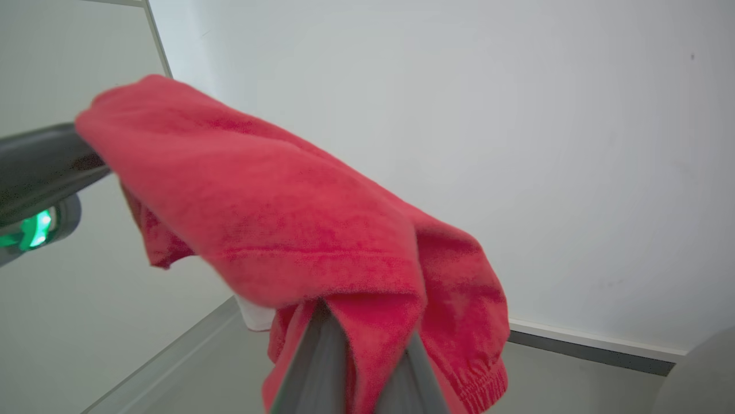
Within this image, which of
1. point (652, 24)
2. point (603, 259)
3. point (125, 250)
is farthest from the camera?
point (125, 250)

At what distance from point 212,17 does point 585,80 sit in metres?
0.894

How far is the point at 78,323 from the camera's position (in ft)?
1.821

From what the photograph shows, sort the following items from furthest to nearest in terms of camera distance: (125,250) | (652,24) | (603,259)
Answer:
(125,250) > (603,259) > (652,24)

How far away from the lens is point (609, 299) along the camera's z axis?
53.9 cm

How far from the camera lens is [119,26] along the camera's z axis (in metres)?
0.576

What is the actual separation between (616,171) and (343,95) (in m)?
0.559

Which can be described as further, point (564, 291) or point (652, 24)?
point (564, 291)

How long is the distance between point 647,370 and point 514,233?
386mm

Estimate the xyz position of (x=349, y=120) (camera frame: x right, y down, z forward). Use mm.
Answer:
(-39, -266, 674)

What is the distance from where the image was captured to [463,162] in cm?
57.7

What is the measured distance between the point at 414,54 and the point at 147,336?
2.889 ft

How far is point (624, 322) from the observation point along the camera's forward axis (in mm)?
542

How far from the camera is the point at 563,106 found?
45.0cm

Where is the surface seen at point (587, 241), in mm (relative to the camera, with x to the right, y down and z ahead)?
(418, 22, 517)

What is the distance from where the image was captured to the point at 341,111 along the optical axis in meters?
0.675

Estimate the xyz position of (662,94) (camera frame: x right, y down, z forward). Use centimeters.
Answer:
(43.3, -19.8, 37.9)

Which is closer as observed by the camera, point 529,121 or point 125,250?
point 529,121

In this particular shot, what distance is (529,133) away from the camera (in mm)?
493

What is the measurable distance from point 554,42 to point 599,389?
2.106 ft

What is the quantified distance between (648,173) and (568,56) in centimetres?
22.7

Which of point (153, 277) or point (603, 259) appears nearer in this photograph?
point (603, 259)

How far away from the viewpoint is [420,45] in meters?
0.523
